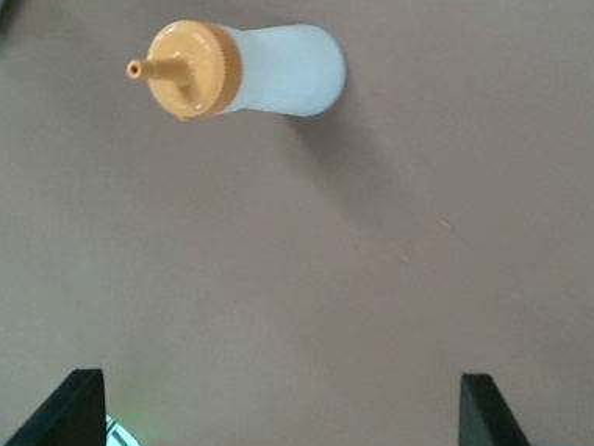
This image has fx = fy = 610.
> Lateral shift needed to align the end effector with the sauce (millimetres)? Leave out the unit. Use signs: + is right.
-36
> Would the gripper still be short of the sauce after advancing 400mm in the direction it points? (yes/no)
No.
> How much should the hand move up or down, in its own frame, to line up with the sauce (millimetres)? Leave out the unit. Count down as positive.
-92
